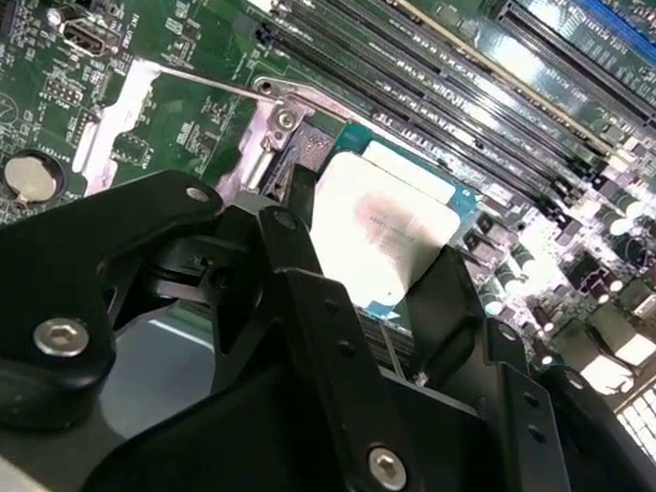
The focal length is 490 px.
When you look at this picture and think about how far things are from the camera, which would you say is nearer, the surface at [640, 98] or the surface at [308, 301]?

surface at [308, 301]

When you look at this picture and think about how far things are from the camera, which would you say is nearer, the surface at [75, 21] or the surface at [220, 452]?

surface at [220, 452]

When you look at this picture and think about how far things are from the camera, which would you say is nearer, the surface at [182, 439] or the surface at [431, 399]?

surface at [182, 439]

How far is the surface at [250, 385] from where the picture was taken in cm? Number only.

8

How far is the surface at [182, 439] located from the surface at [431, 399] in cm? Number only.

5

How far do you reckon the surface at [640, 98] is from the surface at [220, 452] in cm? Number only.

20

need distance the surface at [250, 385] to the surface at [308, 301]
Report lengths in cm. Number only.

2

